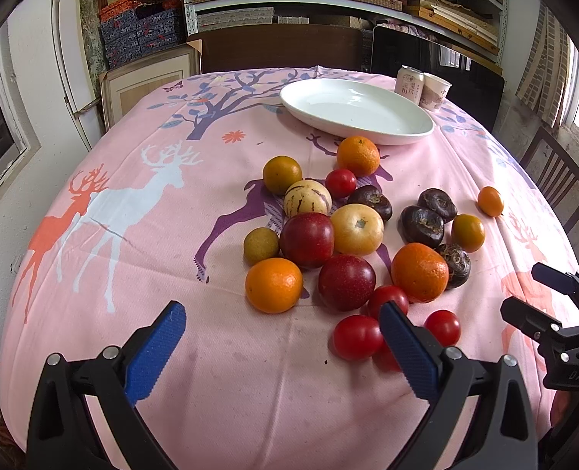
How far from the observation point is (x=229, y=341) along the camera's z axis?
0.14 metres

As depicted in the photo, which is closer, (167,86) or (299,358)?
(299,358)

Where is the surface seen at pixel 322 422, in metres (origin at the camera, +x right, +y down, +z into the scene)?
(0.021, 0.113, 0.109)

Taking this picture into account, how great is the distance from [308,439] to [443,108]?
2.227ft

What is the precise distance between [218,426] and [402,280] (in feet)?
0.51

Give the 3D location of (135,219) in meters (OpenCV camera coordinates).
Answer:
(-0.156, -0.016, 0.202)

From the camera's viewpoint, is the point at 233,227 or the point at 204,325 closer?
the point at 204,325

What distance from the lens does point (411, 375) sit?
7.0cm

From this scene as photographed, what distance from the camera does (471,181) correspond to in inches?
10.38

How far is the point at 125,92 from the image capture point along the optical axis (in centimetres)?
88.9

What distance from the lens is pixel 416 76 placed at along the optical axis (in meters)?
0.37

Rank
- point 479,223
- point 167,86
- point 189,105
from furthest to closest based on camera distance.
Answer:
point 167,86 > point 189,105 > point 479,223

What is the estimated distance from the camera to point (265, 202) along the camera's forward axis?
0.22 m

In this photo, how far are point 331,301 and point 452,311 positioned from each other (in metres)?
0.11

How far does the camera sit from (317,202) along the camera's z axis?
0.19m

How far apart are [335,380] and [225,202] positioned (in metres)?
0.18

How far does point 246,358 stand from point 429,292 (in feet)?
0.42

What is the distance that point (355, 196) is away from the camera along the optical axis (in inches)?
8.04

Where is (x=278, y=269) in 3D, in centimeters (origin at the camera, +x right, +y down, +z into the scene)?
(-0.7, 2.1, 14.3)

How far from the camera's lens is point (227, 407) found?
4.44 inches

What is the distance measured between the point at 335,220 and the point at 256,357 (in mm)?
112

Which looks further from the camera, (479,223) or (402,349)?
(479,223)

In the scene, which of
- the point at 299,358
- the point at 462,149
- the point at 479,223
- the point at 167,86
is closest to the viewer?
the point at 299,358
